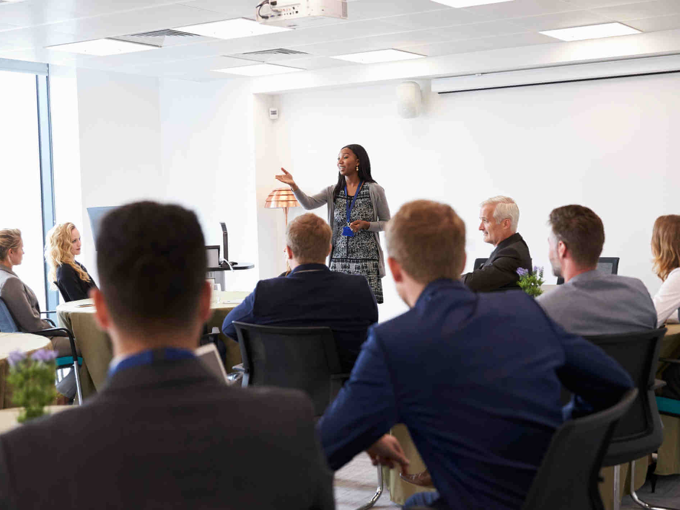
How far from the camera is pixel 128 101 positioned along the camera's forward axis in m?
9.31

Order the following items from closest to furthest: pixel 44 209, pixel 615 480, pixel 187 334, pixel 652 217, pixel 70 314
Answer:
1. pixel 187 334
2. pixel 615 480
3. pixel 70 314
4. pixel 652 217
5. pixel 44 209

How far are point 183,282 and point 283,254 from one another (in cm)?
860

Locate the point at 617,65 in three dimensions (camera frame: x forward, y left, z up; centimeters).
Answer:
(744, -269, 184)

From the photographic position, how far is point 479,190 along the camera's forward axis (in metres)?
8.36

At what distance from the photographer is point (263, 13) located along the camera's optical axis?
4.83 meters

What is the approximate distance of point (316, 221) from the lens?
3397 mm

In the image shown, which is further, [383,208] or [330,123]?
[330,123]

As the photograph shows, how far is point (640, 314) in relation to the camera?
2703mm

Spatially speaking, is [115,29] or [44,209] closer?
[115,29]

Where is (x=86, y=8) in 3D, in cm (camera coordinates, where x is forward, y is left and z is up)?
(548, 179, 174)

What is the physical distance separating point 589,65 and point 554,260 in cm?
536

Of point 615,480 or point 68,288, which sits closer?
point 615,480

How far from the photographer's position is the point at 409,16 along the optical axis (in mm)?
6038

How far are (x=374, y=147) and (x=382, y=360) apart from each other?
25.0ft

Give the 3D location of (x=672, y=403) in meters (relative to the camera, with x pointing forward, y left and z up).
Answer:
(3.41, -1.48, -0.66)

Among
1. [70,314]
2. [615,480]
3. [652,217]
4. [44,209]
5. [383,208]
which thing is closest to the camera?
[615,480]

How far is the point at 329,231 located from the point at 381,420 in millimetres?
1880

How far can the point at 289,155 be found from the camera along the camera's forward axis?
961 centimetres

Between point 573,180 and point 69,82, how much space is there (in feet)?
18.3

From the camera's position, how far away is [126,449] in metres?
1.02

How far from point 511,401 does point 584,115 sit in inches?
266

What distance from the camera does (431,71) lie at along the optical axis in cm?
825
